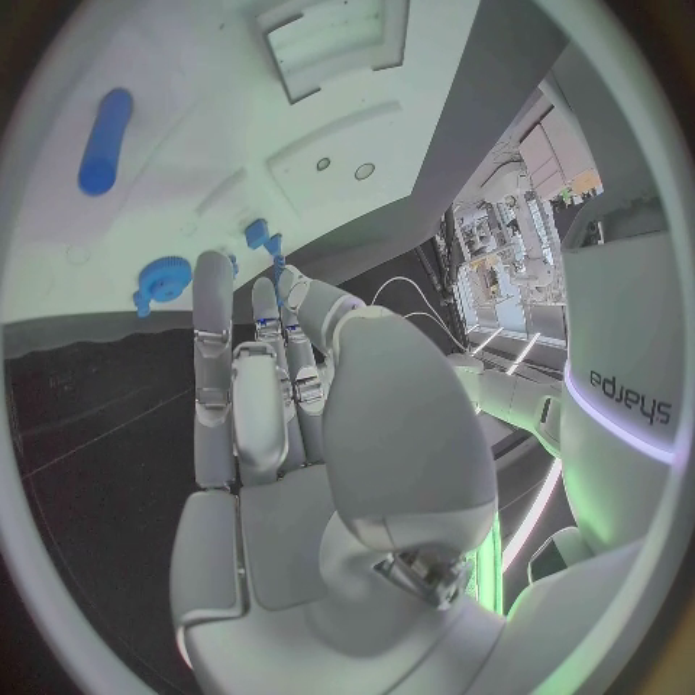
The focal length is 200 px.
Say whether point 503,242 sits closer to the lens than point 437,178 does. no
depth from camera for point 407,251 25.2 inches
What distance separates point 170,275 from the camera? 6.1 inches
